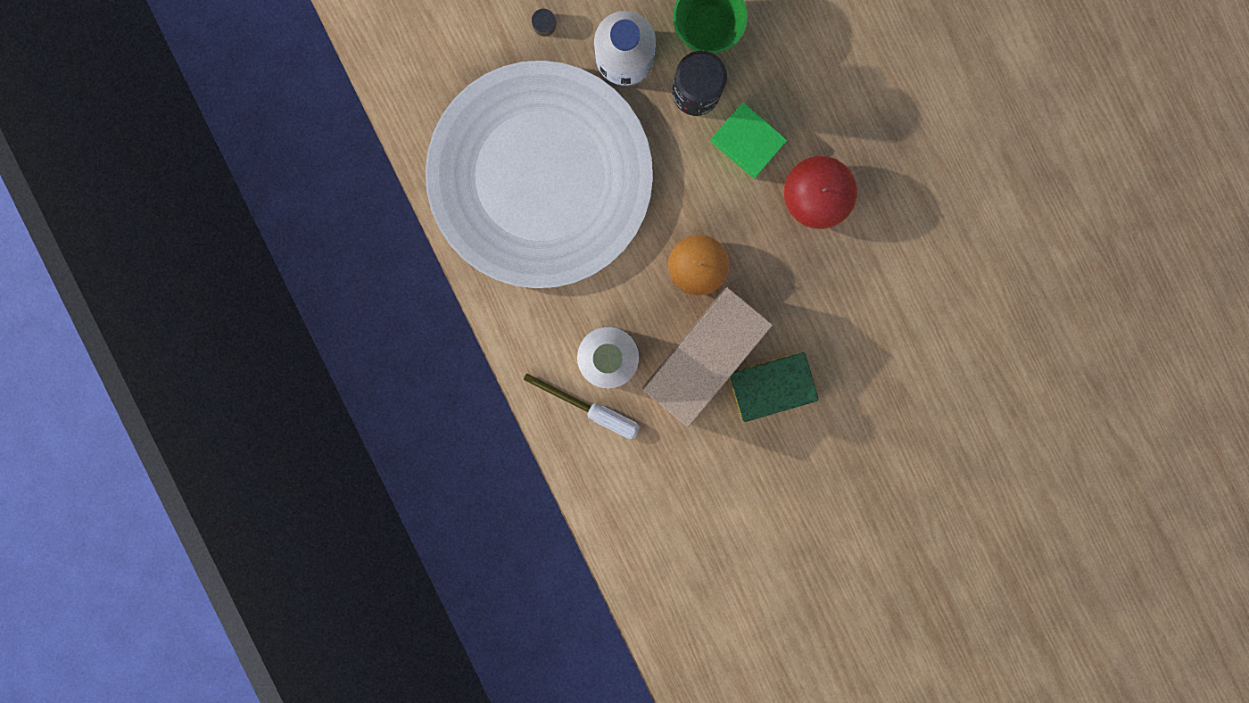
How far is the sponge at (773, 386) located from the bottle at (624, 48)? 0.4 metres
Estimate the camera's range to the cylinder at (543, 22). 2.0 metres
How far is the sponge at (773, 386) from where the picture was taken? 2.0 metres
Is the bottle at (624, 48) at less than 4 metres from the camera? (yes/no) yes
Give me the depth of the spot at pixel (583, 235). 2.0 metres
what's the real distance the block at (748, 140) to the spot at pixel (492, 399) 1.1 metres
